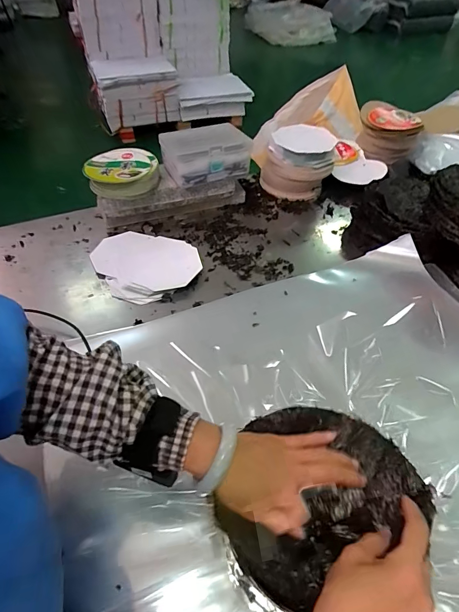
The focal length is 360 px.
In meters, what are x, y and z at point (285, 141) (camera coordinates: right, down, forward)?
(0.134, -0.398, 0.883)

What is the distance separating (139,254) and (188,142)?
257 mm

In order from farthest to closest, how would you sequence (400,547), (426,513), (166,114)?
(166,114) > (426,513) > (400,547)

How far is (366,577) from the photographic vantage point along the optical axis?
11.58 inches

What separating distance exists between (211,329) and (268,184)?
460mm

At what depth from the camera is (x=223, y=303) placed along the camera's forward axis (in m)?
0.66

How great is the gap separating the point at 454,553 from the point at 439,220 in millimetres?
561

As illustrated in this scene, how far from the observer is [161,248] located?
749 mm

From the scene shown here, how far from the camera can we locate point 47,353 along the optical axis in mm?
344

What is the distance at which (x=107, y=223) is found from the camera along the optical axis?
794 mm

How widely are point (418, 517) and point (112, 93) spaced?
244.3 centimetres

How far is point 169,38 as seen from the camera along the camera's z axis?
88.29 inches

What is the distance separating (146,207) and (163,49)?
6.961 ft

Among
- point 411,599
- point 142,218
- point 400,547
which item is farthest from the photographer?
point 142,218

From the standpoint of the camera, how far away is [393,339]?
2.147ft

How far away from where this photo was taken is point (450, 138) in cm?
93.7

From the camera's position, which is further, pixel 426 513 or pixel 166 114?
pixel 166 114

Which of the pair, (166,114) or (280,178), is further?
(166,114)

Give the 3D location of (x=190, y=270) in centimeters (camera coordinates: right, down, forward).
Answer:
(-7.5, -6.8, 70.3)

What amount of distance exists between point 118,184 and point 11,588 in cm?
66.2

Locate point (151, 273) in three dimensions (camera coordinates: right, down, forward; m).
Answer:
(-0.150, -0.063, 0.696)

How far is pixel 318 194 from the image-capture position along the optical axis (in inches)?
36.15
